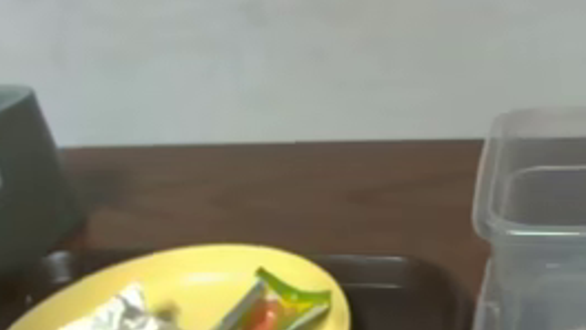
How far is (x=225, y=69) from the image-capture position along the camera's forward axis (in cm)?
64.3

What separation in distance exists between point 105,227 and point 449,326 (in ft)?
0.942

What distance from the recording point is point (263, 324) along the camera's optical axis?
0.380 m

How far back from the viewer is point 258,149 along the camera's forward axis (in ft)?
2.125

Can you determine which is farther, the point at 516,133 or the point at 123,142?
the point at 123,142

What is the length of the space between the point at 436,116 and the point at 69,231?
0.298 m

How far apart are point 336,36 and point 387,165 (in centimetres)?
11.3

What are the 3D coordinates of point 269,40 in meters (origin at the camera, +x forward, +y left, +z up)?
(0.621, 0.016, 0.101)

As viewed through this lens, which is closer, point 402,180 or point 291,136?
point 402,180

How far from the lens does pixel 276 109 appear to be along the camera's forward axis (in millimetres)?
645

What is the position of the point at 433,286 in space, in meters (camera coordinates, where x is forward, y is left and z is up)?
(0.406, -0.081, -0.070)

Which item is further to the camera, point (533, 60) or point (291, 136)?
point (291, 136)

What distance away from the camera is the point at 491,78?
58.0cm

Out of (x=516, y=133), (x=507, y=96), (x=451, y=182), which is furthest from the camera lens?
(x=507, y=96)

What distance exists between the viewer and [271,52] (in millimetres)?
624

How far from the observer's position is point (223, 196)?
1.885 ft

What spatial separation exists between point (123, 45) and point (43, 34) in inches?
2.81

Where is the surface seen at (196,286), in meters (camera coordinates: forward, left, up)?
(0.443, 0.056, -0.073)

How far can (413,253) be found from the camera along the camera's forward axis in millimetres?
454

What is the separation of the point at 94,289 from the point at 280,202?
0.159m

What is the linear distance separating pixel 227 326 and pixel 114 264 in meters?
0.141

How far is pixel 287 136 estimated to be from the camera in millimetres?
652

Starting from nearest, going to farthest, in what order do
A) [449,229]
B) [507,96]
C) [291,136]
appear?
[449,229] → [507,96] → [291,136]
